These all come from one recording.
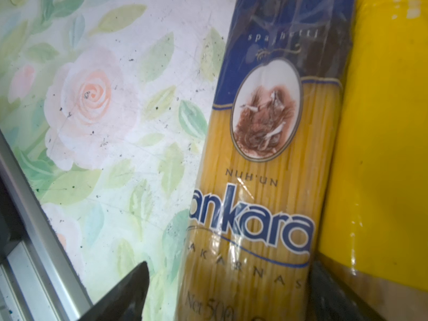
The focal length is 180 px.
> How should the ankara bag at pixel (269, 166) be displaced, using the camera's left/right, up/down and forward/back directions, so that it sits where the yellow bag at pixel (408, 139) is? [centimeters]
right 6.3; up 1.2; back 0.9
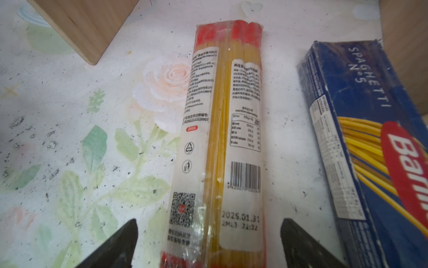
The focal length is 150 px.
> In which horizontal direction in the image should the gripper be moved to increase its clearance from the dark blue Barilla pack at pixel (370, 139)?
left
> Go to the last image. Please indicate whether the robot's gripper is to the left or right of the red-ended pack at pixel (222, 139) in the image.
left
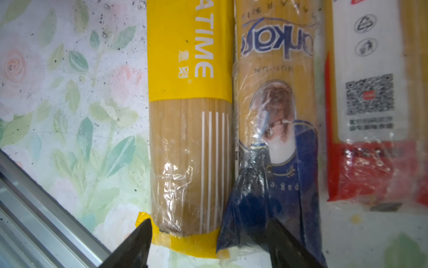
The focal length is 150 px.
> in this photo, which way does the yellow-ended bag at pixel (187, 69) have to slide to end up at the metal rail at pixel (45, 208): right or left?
left
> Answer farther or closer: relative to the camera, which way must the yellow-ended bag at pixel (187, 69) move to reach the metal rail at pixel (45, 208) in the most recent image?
farther
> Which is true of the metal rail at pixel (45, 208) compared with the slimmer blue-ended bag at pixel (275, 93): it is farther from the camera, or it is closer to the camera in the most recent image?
farther
